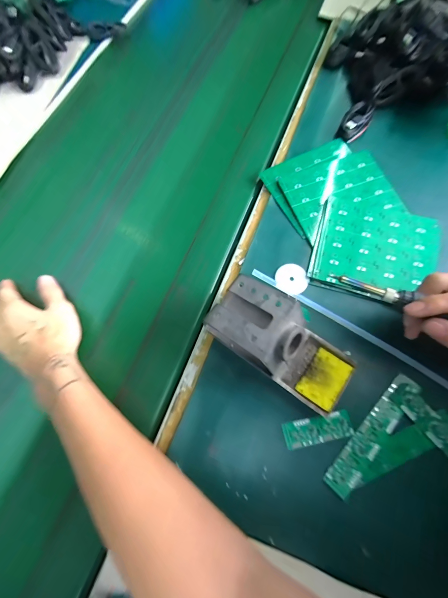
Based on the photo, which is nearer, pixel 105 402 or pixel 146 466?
pixel 146 466

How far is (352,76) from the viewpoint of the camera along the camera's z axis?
1.524 feet

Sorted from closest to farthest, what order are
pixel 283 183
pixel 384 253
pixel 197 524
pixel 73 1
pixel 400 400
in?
1. pixel 197 524
2. pixel 400 400
3. pixel 384 253
4. pixel 283 183
5. pixel 73 1

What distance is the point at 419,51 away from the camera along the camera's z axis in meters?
0.428

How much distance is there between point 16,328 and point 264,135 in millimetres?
463

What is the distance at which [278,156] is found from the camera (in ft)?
1.368

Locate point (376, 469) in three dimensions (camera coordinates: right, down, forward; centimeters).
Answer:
(15.6, 17.4, 27.0)

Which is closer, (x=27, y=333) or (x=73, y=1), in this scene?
(x=27, y=333)

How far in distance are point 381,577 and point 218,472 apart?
175mm

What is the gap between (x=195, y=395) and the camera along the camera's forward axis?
0.995 ft

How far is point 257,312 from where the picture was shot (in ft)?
0.854

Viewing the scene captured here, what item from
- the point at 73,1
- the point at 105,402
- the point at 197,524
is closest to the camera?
the point at 197,524

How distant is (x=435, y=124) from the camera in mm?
440

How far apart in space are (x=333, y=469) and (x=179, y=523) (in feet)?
0.551

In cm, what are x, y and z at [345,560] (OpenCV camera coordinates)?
(11.5, 24.7, 24.9)

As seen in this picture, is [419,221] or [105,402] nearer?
[105,402]

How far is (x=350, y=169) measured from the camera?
38.9cm

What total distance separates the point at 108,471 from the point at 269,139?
1.647 feet

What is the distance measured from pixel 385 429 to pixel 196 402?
20.5 centimetres

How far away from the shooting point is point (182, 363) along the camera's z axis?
0.351 meters

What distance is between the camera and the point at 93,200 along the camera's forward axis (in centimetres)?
49.1

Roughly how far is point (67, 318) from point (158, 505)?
217 mm

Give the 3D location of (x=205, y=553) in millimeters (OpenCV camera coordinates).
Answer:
(-12, 168, 175)
